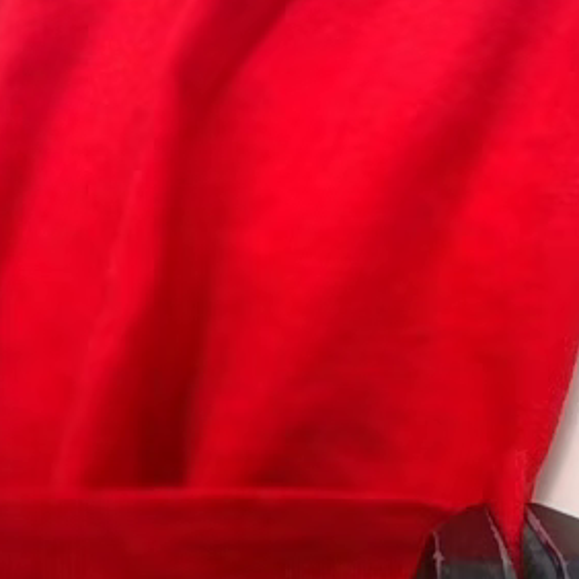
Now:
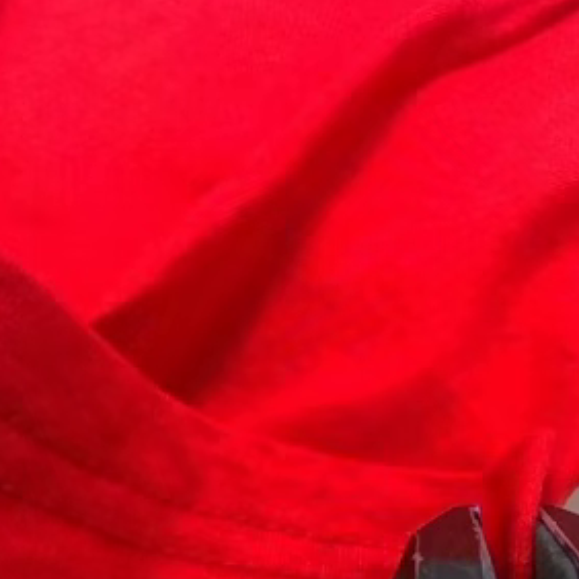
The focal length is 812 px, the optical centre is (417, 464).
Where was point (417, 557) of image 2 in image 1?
on the gripper
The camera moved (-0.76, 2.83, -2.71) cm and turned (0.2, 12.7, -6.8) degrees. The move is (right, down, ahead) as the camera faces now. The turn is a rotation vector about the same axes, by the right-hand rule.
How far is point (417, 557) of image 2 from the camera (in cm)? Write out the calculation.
Match in image 1: it moves with the camera, so can't triangulate
Estimated depth ≈ 7.9 cm
